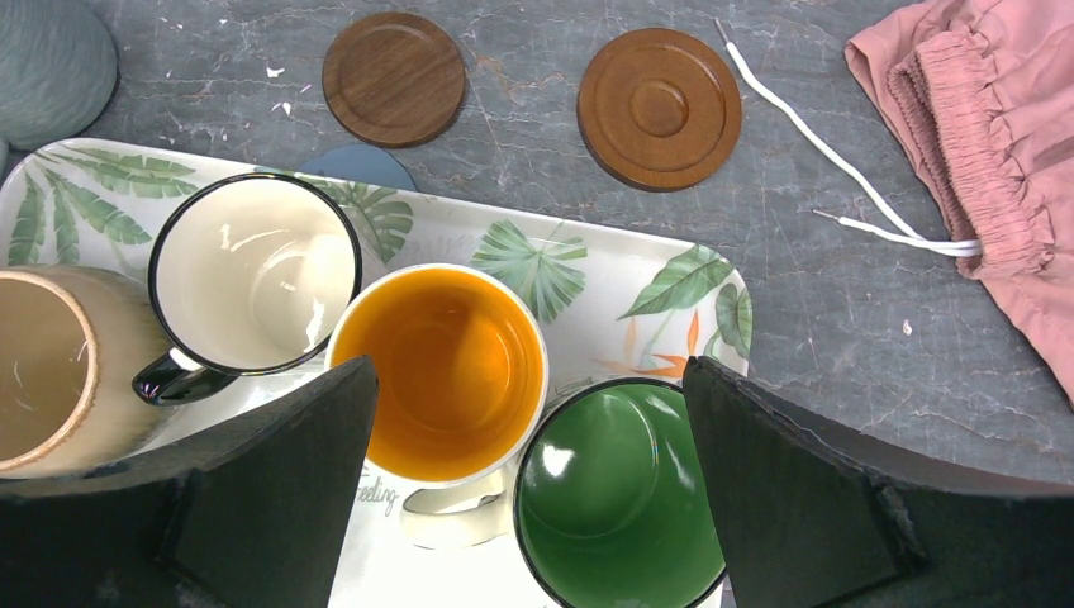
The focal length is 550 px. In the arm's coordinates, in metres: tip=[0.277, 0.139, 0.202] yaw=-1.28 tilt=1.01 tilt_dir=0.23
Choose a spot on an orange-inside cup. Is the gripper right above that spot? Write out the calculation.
Orange-inside cup: pixel (441, 326)
Where the gripper would land: (504, 370)
Offset right in the picture ≈ -0.038 m
Offset up in the picture ≈ 0.026 m
Picture right, in the arm's axes = (cos(yaw), sin(yaw)) = (cos(-1.28), sin(-1.28)) = (0.287, -0.958)
Picture up, in the arm's axes = (-sin(yaw), cos(yaw)) = (0.958, 0.287)
Move = offset right × picture right + offset up × picture up = -0.038 × (0.287, -0.958) + 0.026 × (0.958, 0.287) = (0.014, 0.044) m
New position = tip + move = (0.277, 0.139) + (0.014, 0.044) = (0.291, 0.183) m
Length of the move = √(0.014² + 0.044²) = 0.046 m
Lined up (within 0.02 m)? 0.046 ≥ 0.02, so no
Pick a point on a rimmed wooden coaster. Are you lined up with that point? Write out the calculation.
Rimmed wooden coaster: pixel (657, 95)
Where the gripper would land: (504, 370)
Offset right in the picture ≈ 0.100 m
Offset up in the picture ≈ 0.181 m
Picture right, in the arm's axes = (cos(yaw), sin(yaw)) = (cos(-1.28), sin(-1.28)) = (0.287, -0.958)
Picture up, in the arm's axes = (-sin(yaw), cos(yaw)) = (0.958, 0.287)
Move = offset right × picture right + offset up × picture up = 0.100 × (0.287, -0.958) + 0.181 × (0.958, 0.287) = (0.202, -0.044) m
New position = tip + move = (0.277, 0.139) + (0.202, -0.044) = (0.479, 0.095) m
Length of the move = √(0.202² + (-0.044)²) = 0.207 m
Lined up (within 0.02 m)? 0.207 ≥ 0.02, so no
